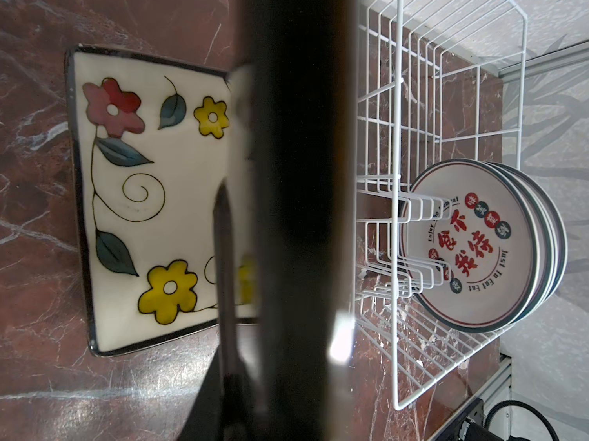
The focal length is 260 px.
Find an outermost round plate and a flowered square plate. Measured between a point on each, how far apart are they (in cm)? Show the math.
Outermost round plate: pixel (485, 239), depth: about 31.0 cm
Flowered square plate: pixel (148, 107), depth: about 21.7 cm
Difference across the image: about 37.5 cm
Depth difference = 31.0 - 21.7 = 9.3 cm
Total distance = sqrt(difference across the image^2 + depth difference^2) = sqrt(37.5^2 + 9.3^2) = 38.6 cm
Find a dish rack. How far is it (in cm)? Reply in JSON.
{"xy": [457, 12], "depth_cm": 47.4}
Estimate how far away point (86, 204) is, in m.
0.187
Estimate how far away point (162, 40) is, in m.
0.243
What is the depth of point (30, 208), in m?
0.195
